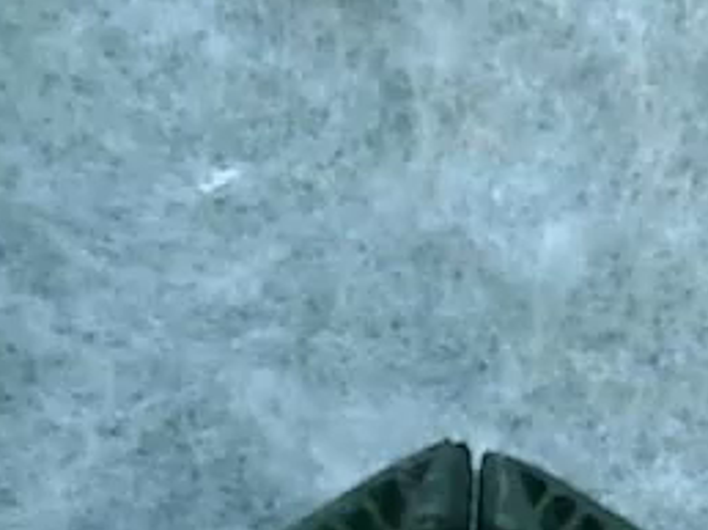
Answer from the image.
How far is the spot at pixel <544, 229> from where the picture was taken?
(1) 0.067 m
(2) 0.136 m
(3) 0.279 m
Answer:
(2)
Work out how far the spot at pixel <273, 12> is from the camera's viewpoint.
(1) 0.146 m
(2) 0.221 m
(3) 0.337 m
(4) 0.096 m
Answer:
(1)
How far back from the lens is the spot at pixel <34, 306>?
(1) 0.146 m
(2) 0.269 m
Answer:
(1)
